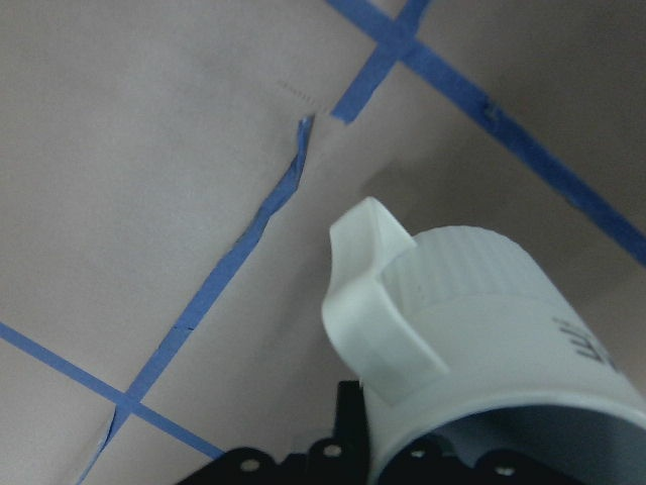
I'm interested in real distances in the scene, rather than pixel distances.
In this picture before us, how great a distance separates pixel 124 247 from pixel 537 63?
20.1 cm

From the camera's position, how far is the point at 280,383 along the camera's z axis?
25.8 centimetres

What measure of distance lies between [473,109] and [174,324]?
179 mm

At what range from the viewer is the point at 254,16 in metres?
0.184

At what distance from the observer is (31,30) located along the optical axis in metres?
0.190

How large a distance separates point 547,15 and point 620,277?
4.91 inches

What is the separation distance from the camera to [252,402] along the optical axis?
26.5cm

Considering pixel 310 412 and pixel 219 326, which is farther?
pixel 310 412

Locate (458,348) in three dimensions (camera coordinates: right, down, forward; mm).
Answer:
(33, 26, 115)

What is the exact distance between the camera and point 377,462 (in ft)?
0.363

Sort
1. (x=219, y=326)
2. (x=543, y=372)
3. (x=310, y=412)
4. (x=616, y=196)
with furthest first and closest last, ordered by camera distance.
(x=310, y=412) → (x=219, y=326) → (x=616, y=196) → (x=543, y=372)

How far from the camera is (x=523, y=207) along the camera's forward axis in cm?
21.0

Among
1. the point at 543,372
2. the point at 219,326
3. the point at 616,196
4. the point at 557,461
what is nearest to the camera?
the point at 543,372

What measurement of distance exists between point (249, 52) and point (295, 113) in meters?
0.030

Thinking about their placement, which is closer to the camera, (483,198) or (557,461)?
(557,461)

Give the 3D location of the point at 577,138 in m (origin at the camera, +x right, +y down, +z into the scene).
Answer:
(0.106, -0.044, 0.197)

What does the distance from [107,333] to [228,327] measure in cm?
6.6

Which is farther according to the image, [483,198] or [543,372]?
[483,198]

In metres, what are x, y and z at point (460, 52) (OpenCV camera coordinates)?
(0.053, -0.076, 0.185)

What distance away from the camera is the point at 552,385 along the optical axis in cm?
10.0

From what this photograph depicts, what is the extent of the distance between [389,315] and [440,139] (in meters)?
0.114

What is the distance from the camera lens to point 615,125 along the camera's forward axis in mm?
193

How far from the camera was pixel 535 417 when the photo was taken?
0.566 feet
